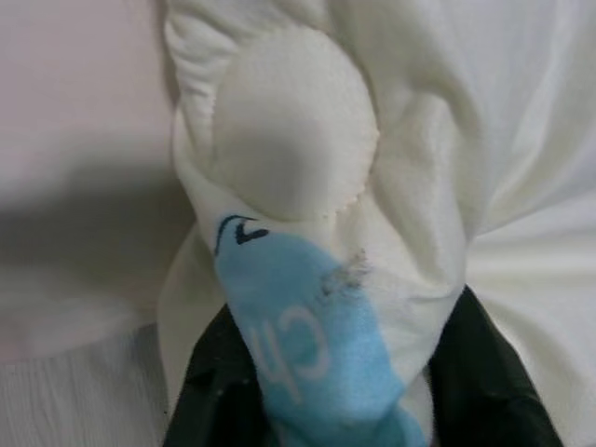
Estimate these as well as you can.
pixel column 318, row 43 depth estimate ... 6.8 cm
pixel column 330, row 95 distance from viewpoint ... 6.7 cm
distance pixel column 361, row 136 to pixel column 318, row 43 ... 1.8 cm
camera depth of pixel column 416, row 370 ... 6.2 cm
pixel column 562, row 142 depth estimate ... 8.8 cm
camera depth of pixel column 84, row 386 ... 44.0 cm
